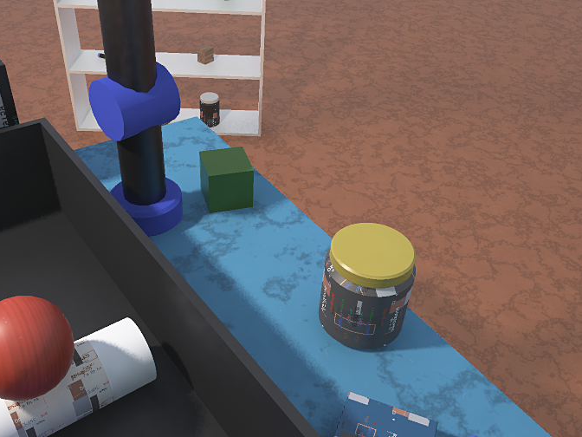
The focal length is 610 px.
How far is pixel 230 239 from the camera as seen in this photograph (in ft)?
2.325

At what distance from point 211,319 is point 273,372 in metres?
0.138

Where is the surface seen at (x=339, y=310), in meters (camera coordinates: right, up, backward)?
(0.045, -0.086, -0.568)

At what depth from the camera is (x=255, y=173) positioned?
2.682 ft

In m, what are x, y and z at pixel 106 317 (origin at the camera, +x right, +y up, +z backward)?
(-0.183, -0.099, -0.600)

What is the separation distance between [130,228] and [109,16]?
0.655ft

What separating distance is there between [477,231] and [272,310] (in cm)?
148.3

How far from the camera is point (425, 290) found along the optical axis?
1749 millimetres

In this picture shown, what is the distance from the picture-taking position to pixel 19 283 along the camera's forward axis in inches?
24.76

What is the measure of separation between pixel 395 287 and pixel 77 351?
277mm

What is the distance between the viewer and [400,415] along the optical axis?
0.509m

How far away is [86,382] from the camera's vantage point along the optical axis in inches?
18.93

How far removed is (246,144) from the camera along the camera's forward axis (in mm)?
2302

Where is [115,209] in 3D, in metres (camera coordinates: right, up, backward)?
(-0.159, 0.008, -0.548)

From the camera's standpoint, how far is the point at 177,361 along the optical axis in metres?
0.550

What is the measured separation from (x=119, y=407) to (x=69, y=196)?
0.839 ft

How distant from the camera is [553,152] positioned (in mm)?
2391

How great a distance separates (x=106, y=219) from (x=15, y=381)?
199 millimetres
